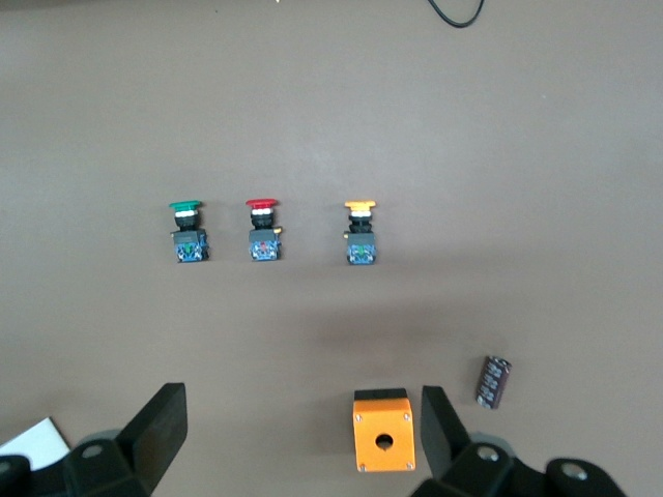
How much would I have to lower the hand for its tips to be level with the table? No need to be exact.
Approximately 0.37 metres.

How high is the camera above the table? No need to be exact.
Approximately 0.53 metres.

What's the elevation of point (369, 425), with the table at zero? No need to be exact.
Approximately 0.06 metres.

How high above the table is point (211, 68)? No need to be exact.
Approximately 0.00 metres.

